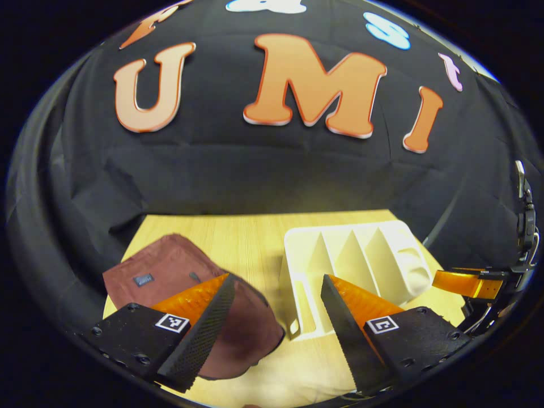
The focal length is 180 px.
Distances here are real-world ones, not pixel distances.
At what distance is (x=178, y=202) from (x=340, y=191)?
22.74 inches

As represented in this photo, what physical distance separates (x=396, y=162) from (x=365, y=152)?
0.600 feet

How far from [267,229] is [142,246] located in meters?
0.441

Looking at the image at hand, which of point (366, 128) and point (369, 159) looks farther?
point (369, 159)

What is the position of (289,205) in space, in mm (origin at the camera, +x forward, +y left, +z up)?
(636, -63, -6)

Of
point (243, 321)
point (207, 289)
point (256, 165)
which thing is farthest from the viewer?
point (256, 165)

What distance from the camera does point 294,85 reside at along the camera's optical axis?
0.350m

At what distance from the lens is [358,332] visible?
0.207 feet

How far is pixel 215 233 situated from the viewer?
0.575m

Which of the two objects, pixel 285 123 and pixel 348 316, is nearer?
pixel 348 316

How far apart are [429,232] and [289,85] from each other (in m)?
1.344

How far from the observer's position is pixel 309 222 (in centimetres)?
65.6

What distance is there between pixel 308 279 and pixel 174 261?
34.6 centimetres

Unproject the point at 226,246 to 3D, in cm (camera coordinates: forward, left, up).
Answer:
(53.6, 14.2, -14.8)

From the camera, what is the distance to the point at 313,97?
0.373 m

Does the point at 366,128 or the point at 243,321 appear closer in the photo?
the point at 243,321

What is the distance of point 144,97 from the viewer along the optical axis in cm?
31.8

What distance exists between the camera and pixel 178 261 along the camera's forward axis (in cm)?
38.7

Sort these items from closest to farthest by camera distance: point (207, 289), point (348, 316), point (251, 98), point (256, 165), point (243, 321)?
point (348, 316)
point (207, 289)
point (243, 321)
point (251, 98)
point (256, 165)

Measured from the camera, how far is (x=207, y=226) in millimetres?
596

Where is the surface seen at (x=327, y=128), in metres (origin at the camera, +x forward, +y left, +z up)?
(0.446, -0.152, 0.237)

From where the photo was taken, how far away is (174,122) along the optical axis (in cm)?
39.7

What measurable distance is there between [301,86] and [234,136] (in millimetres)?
229
